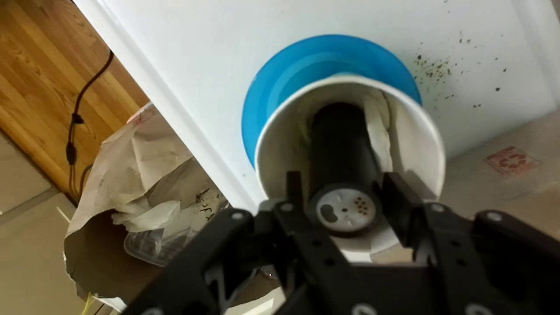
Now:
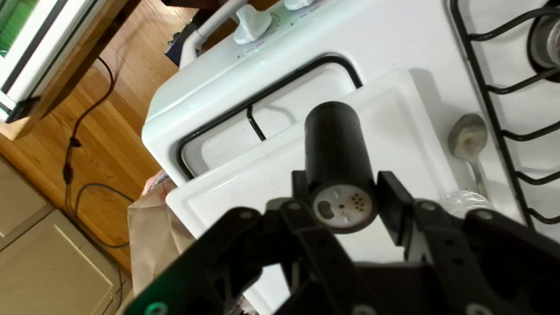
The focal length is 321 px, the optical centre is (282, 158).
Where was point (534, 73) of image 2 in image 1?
out of view
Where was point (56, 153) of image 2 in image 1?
[60, 132]
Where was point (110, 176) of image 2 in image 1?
hidden
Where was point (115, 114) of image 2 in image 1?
[116, 86]
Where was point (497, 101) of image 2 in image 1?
out of view
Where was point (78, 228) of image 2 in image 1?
hidden
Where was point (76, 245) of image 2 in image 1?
hidden
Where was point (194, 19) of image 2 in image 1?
out of view
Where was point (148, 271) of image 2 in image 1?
[98, 180]
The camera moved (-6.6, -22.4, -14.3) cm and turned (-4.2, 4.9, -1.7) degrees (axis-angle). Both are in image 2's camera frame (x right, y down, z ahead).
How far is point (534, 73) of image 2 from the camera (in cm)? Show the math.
Same point in image 1: out of view, so can't triangulate
Depth ≈ 35.1 cm
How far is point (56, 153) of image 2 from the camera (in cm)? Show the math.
Same point in image 1: (60, 132)
Lens distortion: small
Without the rotation = (60, 132) rotated by (4.2, -4.9, 1.7) degrees = (16, 98)
Disparity in y = 98 - 153 = -55 px
Pixels from centre = 98 - 158 = -60 px
Depth = (focal length * move down - pixels from centre * move ahead) / disparity = (321 * (-22.4) - (-60) * (-14.3)) / (-55) = (-7190.4 - 858) / (-55) = -8048.4 / (-55) = 146.3 cm
